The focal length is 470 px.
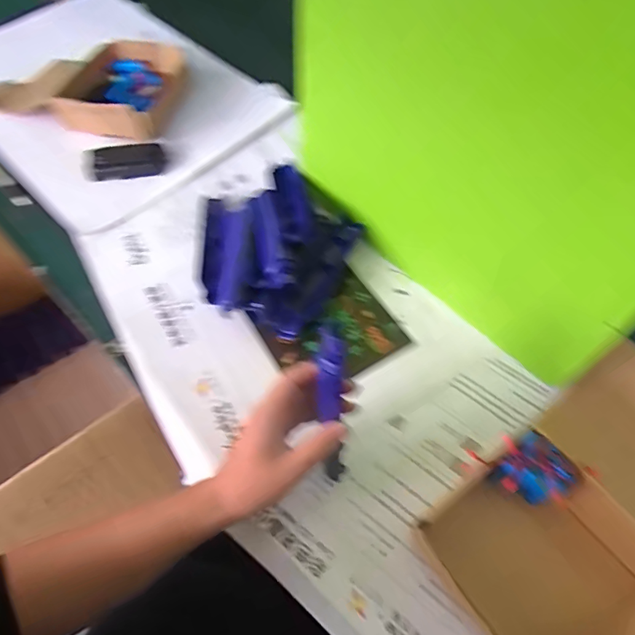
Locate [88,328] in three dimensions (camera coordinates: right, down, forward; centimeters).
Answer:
(-27.3, 1.3, 56.1)

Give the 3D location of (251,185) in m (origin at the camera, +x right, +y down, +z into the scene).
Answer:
(-0.094, -0.189, 0.673)

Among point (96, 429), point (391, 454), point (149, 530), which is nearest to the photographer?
point (149, 530)

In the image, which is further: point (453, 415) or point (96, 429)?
point (96, 429)

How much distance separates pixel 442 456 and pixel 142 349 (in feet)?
1.113

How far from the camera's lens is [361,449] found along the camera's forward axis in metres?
0.453

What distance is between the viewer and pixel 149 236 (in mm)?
618

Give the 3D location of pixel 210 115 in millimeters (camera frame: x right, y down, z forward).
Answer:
(-157, -297, 690)

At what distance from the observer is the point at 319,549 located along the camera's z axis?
16.17 inches

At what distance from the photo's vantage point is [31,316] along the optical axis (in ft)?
3.407

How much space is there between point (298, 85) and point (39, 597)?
0.541m

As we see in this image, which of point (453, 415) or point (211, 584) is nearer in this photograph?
point (453, 415)

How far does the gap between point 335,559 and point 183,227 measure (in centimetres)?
43.7

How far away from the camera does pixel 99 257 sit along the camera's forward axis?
581 mm

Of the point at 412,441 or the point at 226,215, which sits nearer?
the point at 412,441

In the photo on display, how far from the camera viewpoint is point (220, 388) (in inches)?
19.40

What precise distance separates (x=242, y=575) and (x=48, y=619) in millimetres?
249

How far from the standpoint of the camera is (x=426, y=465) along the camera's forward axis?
1.481 ft

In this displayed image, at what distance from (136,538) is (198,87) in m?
0.631

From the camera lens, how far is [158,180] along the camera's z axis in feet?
2.242

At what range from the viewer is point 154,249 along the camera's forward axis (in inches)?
24.04

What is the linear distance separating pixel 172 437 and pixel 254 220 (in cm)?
26.1

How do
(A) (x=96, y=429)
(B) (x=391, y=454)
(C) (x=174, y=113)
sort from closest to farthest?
(B) (x=391, y=454) → (A) (x=96, y=429) → (C) (x=174, y=113)
